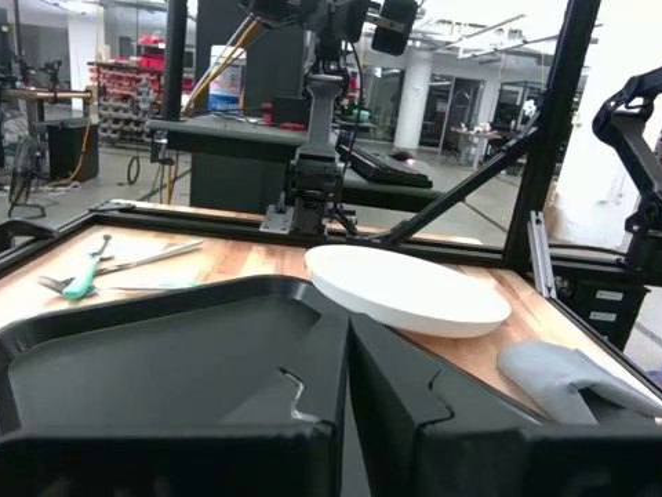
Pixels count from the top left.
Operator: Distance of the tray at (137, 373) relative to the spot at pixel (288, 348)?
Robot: around 15.0 cm
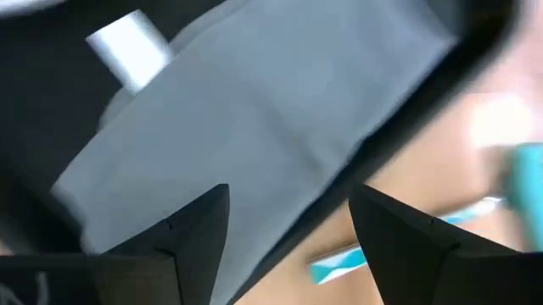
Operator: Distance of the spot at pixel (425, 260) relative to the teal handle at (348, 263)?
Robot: around 12.7 cm
